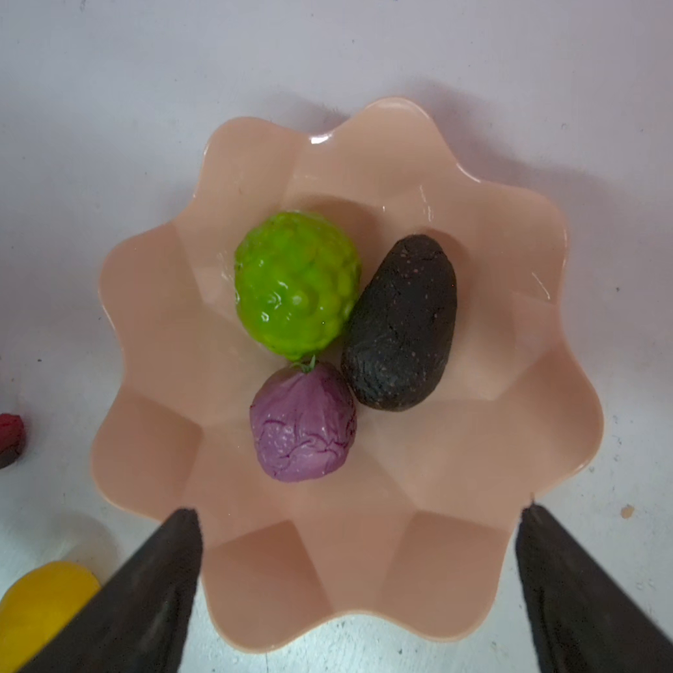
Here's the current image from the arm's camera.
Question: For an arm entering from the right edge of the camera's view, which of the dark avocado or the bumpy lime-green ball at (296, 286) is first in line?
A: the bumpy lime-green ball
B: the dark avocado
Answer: B: the dark avocado

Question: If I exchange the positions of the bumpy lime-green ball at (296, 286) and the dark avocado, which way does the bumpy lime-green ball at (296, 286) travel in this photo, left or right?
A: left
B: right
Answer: B: right

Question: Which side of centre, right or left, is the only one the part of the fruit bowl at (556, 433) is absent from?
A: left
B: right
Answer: A: left

